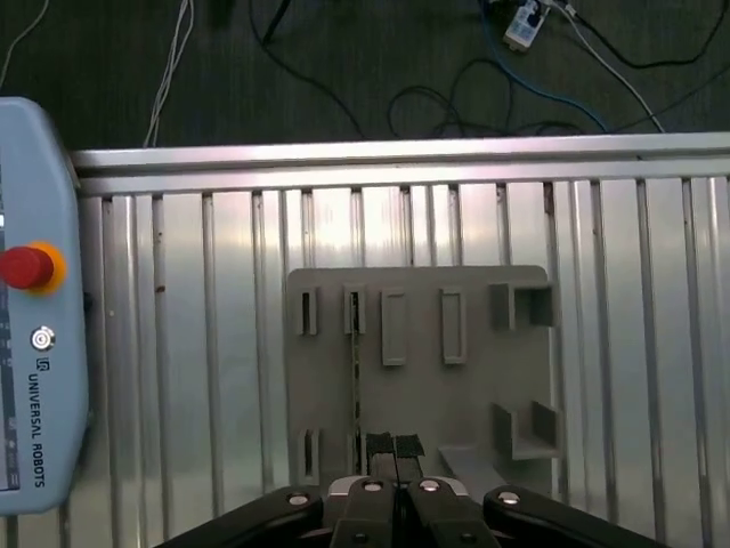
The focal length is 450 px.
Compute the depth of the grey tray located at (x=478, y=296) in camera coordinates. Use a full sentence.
The grey tray located at (x=478, y=296) sits 0.359 meters from the camera.
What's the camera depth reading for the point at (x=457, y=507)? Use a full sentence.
The camera sees the point at (x=457, y=507) at a depth of 0.107 meters.
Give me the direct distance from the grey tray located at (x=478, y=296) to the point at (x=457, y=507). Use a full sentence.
As the crow flies, the grey tray located at (x=478, y=296) to the point at (x=457, y=507) is 0.265 meters.
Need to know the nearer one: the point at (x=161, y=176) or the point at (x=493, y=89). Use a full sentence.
Of the point at (x=161, y=176) and the point at (x=493, y=89), the camera is closer to the point at (x=161, y=176).
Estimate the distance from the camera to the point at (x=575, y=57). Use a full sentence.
The camera sees the point at (x=575, y=57) at a depth of 1.250 meters.
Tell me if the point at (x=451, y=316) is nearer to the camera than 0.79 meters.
Yes
